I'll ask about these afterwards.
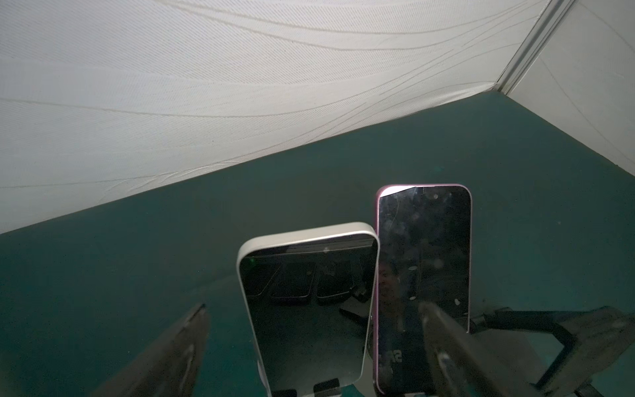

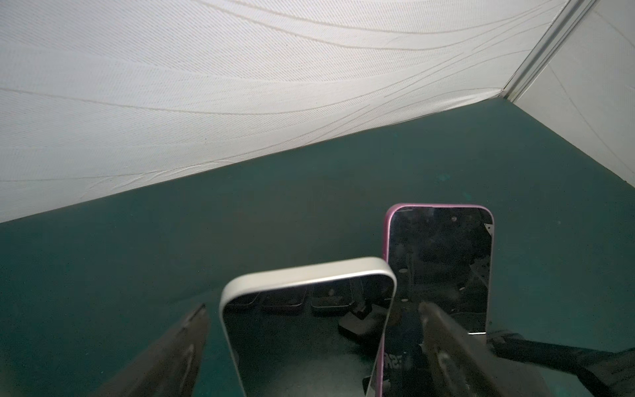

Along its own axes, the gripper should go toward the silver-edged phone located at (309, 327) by one millimetre to the left and three millimetres down.
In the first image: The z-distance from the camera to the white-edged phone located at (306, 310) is one hundred twenty-four millimetres.
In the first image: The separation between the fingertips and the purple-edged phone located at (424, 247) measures one hundred four millimetres.
